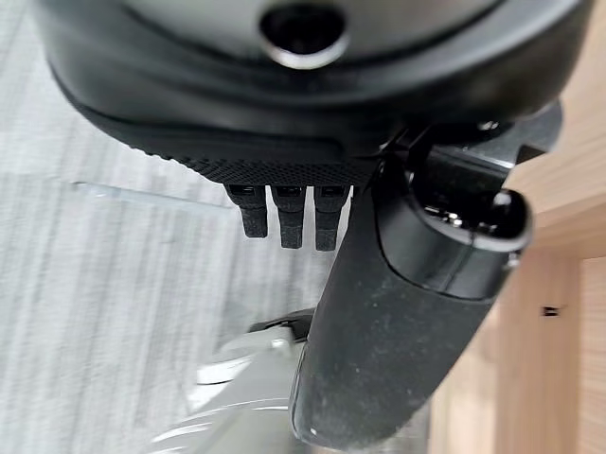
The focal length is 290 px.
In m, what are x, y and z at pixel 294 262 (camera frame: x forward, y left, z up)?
(0.656, 0.052, -0.055)

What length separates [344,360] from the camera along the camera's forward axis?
2.92 inches

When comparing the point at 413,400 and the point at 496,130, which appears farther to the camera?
the point at 413,400

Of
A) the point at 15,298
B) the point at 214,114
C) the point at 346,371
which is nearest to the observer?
the point at 214,114

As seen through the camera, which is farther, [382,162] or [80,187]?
[80,187]

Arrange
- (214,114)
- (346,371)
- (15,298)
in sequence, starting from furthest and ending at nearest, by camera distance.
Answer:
(15,298)
(346,371)
(214,114)

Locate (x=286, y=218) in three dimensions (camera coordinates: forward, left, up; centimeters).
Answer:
(16.4, 1.7, 1.1)

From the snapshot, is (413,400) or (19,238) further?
(19,238)

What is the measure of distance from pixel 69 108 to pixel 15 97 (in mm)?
108

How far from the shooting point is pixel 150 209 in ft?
2.011

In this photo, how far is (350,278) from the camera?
0.069 m

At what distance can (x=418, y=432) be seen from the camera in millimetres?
654

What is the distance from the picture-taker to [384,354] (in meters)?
0.069

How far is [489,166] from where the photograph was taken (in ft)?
0.191

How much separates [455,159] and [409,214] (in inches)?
0.60

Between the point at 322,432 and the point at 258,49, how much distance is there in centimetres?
9.8

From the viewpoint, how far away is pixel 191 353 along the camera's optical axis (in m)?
0.583

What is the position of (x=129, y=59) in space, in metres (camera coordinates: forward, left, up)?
(0.044, 0.029, 0.027)

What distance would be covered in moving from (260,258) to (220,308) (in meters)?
0.134

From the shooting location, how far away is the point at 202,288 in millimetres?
608

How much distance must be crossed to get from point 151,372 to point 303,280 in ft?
1.132

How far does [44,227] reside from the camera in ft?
1.853

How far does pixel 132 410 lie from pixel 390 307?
0.676 m
